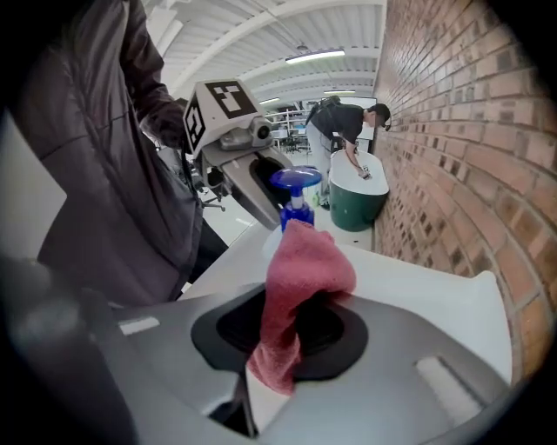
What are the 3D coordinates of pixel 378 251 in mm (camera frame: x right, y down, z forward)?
(797, 259, 927)

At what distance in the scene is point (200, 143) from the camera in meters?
0.107

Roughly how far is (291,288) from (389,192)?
1.337 m

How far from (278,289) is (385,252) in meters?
1.008

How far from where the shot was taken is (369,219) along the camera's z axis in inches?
47.06

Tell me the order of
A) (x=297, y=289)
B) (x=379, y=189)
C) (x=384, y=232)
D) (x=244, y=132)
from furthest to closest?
(x=379, y=189) → (x=384, y=232) → (x=244, y=132) → (x=297, y=289)

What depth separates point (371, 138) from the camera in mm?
2294

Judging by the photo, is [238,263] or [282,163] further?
[238,263]

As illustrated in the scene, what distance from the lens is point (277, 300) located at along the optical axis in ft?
0.248

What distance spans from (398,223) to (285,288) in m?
0.944

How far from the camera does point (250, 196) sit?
0.409 feet

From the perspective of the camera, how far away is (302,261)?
8.4cm

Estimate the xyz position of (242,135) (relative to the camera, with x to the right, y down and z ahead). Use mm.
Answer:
(-42, -91, 124)

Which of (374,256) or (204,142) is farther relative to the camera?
(374,256)

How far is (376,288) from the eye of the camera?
0.161 m

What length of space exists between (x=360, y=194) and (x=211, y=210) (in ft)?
6.955

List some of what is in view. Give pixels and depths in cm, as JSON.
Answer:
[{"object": "pump", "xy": [296, 187], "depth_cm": 9.7}, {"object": "pink cloth", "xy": [296, 288], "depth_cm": 7.3}]

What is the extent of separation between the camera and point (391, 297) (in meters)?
0.145
